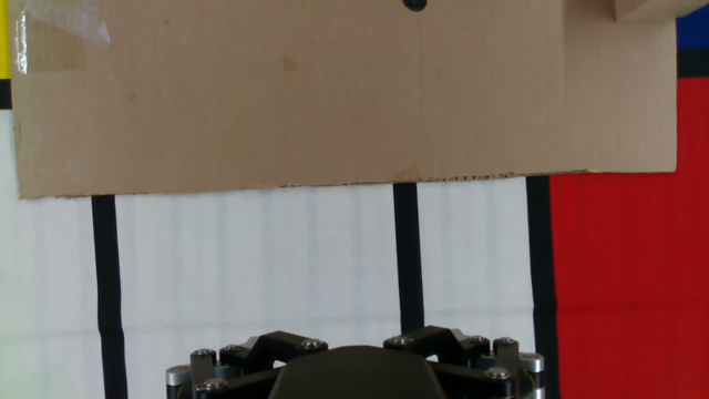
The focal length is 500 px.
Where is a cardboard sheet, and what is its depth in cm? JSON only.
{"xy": [183, 95], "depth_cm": 43.7}
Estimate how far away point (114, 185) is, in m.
0.438
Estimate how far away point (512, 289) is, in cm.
44.6
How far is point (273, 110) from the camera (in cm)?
43.8
